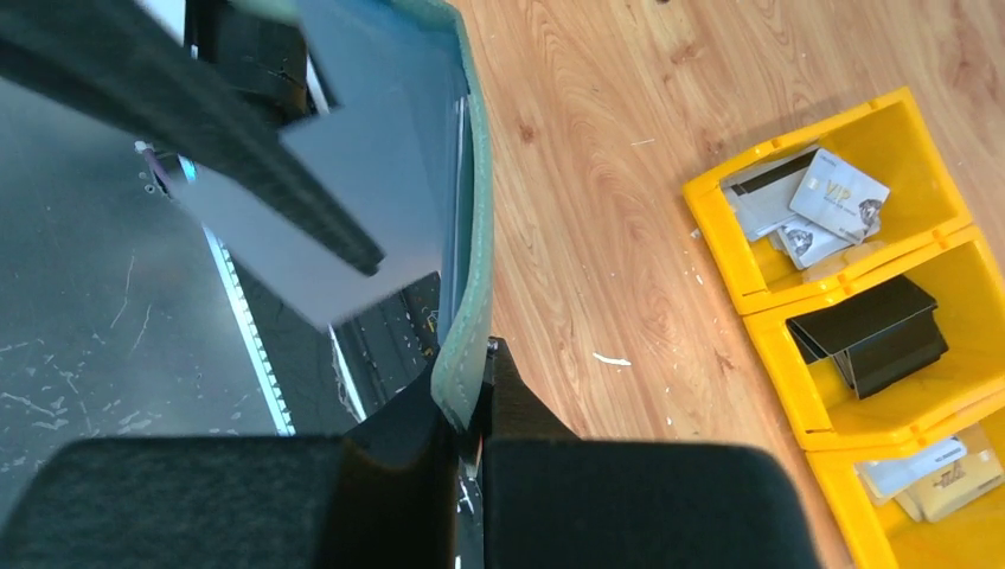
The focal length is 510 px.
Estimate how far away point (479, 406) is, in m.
0.10
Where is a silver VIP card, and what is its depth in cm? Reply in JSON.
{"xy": [839, 198], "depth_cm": 42.6}
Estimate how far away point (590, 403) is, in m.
0.43
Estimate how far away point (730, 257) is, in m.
0.41
